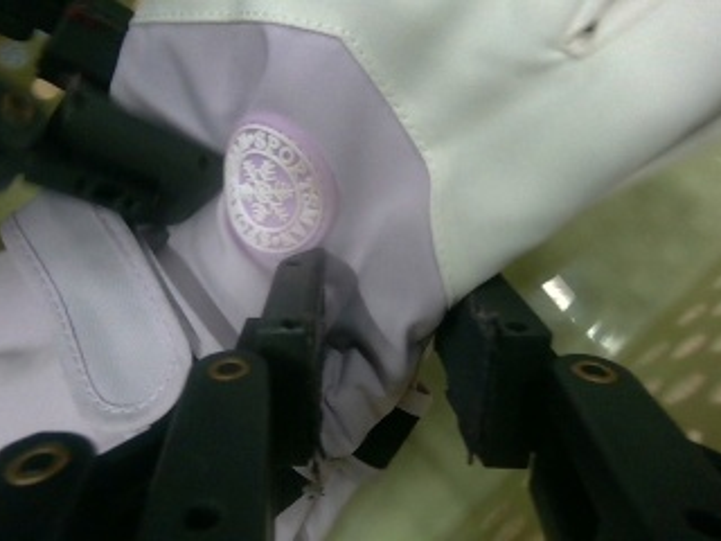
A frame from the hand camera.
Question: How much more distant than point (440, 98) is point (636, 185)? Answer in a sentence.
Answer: Depth-wise, point (636, 185) exceeds point (440, 98) by 0.090 m.

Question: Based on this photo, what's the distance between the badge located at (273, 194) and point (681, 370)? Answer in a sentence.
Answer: Measured point to point, the badge located at (273, 194) and point (681, 370) are 0.096 m apart.

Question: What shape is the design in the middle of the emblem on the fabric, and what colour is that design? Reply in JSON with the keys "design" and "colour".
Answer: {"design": "snowflake", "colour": "white"}

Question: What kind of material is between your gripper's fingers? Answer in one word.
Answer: Fabric

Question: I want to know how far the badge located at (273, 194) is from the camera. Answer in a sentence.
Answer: The distance between the lens and the badge located at (273, 194) is 0.087 m.

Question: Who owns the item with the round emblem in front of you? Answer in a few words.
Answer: Can't tell from the photo.

